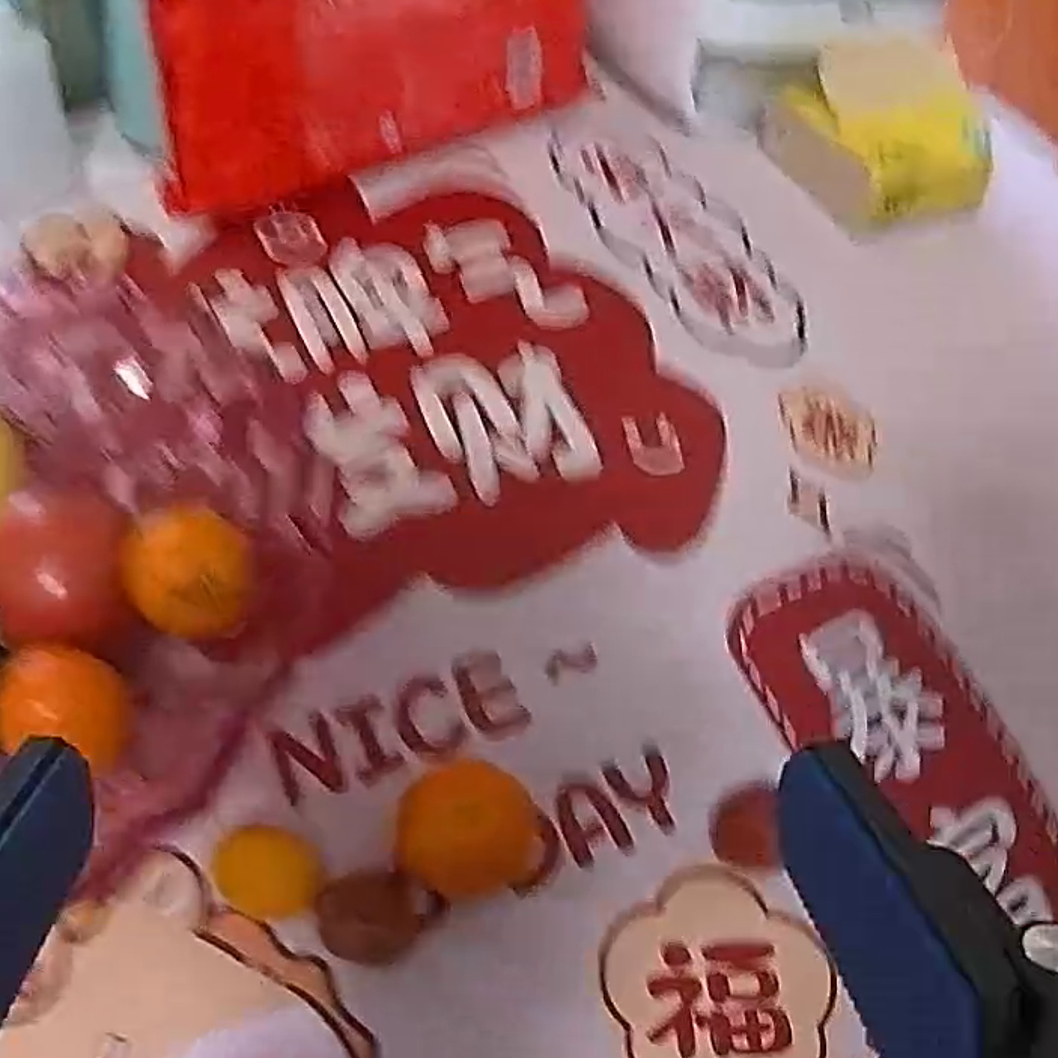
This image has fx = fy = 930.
the dimpled mandarin at x=467, y=820 camera range:
27.0 cm
the orange at x=48, y=691 distance from viewpoint:
26.2 cm
the dimpled mandarin at x=467, y=820 width (real):
4.4 cm
